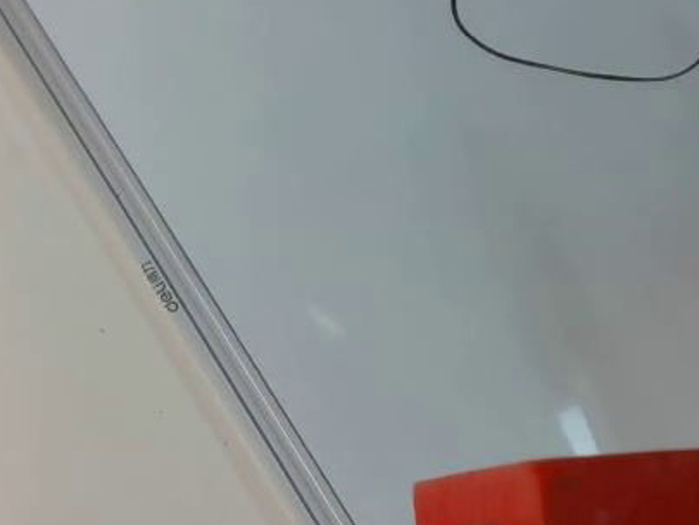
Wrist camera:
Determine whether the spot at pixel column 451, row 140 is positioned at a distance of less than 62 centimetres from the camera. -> yep
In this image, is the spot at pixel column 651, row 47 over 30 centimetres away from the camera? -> yep
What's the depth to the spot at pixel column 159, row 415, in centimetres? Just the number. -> 36.1
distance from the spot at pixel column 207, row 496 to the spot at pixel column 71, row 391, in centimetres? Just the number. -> 6.0
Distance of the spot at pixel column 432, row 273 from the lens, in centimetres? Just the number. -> 38.6
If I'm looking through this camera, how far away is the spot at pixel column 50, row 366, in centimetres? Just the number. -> 36.5
